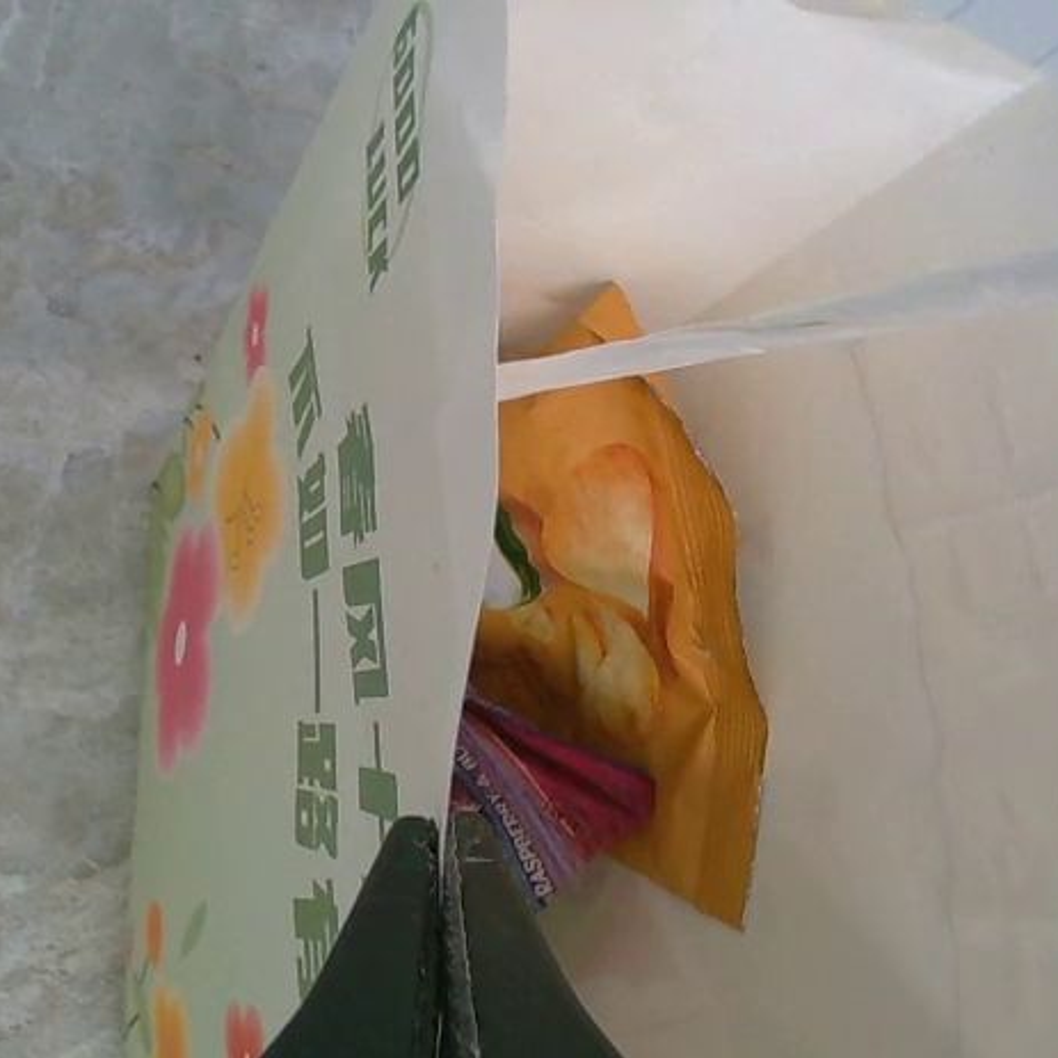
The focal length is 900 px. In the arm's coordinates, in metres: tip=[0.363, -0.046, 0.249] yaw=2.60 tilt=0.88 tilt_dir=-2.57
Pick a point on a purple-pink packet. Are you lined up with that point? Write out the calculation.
Purple-pink packet: at (549, 800)
Where the gripper would land if it went straight down: (102, 835)
Error right in the image ≈ 0.081 m
Error up in the image ≈ 0.008 m
Image right, in the arm's axes = (cos(yaw), sin(yaw)) = (cos(2.60), sin(2.60)) = (-0.857, 0.516)
Image up, in the arm's axes = (-sin(yaw), cos(yaw)) = (-0.516, -0.857)
Move = error right · image right + error up · image up = 0.081 · (-0.857, 0.516) + 0.008 · (-0.516, -0.857) = (-0.074, 0.035) m
Target = tip + move = (0.363, -0.046) + (-0.074, 0.035) = (0.289, -0.011) m
Length of the move = √((-0.074)² + 0.035²) = 0.082 m
Lined up (within 0.02 m)? 0.082 ≥ 0.02, so no
